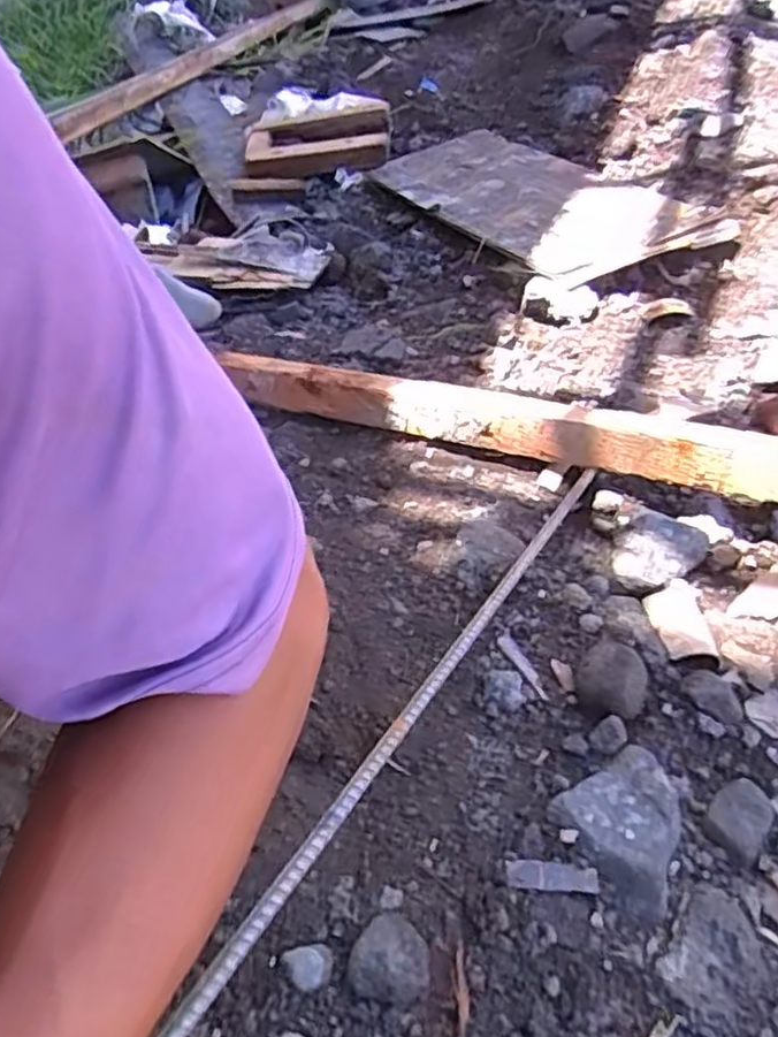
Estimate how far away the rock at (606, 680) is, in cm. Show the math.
Endpoints: (611, 637), (611, 716)
Real size ≈ 5.6 cm
Size in pixels = 716 − 637 = 79 px
Focal length ≈ 780 px
Distance = focal length × real size ÷ size in pixels = 780 × 5.6 ÷ 79 = 55.3 cm
